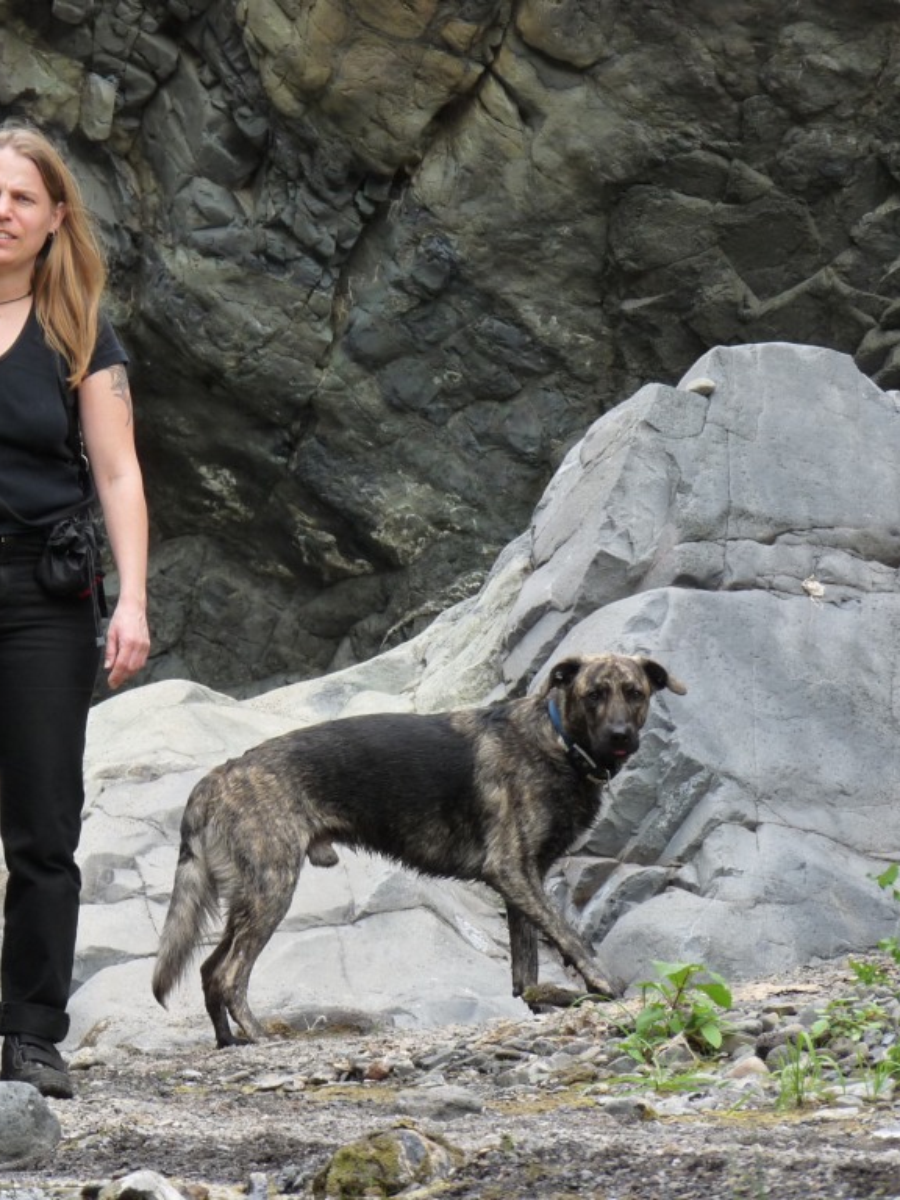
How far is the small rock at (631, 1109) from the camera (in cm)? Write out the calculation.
Edge pixels: (602, 1110), (653, 1108)
Actual size ≈ 8.7 cm
Size in pixels = √((653 - 602)² + (1110 - 1108)²) = 51 px
Focal length ≈ 8810 px
Depth = focal length · actual size / size in pixels = 8810 · 8.7 / 51 = 1502.9 cm
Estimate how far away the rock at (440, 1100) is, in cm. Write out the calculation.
Edge pixels: (395, 1102), (483, 1102)
Actual size ≈ 14.9 cm
Size in pixels = 483 - 395 = 88 px
Depth = focal length · actual size / size in pixels = 8810 · 14.9 / 88 = 1491.7 cm
